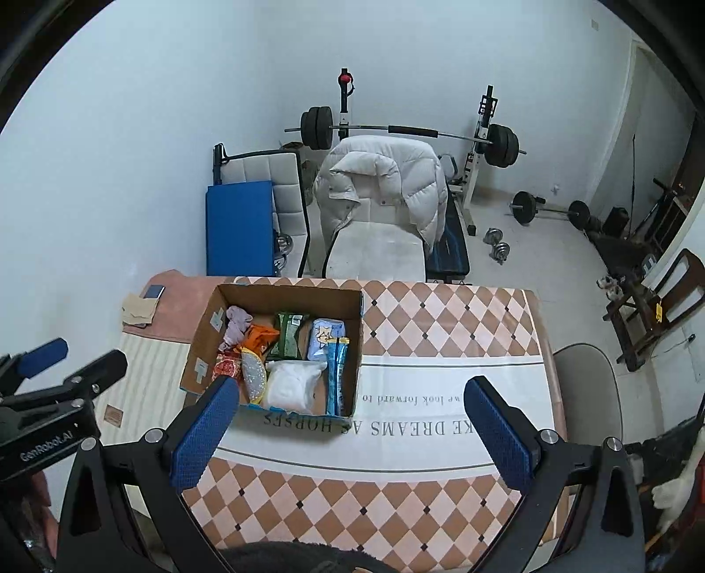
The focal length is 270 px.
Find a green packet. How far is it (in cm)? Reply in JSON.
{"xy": [290, 323], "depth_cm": 55.5}
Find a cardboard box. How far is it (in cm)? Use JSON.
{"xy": [263, 301], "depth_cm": 58.3}
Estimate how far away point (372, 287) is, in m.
0.672
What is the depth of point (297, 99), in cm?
159.1
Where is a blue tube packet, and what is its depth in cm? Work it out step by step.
Location: (336, 347)
Opposite edges: (331, 414), (338, 337)
Apparent span = √((338 − 331)² + (414 − 337)²) = 77 px
Actual span ≈ 15.1 cm
Depth = focal length × actual span / apparent span = 270 × 15.1 / 77 = 52.9 cm
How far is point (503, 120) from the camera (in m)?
1.543
